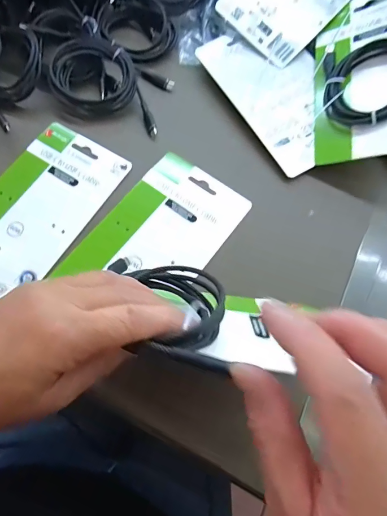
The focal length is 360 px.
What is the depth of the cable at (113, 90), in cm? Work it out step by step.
Edges: (47, 76), (148, 106)
Real span ≈ 10.9 cm
Apparent span = √((148 - 47)² + (106 - 76)²) = 105 px
Distance = focal length × real span / apparent span = 360 × 10.9 / 105 = 37.4 cm
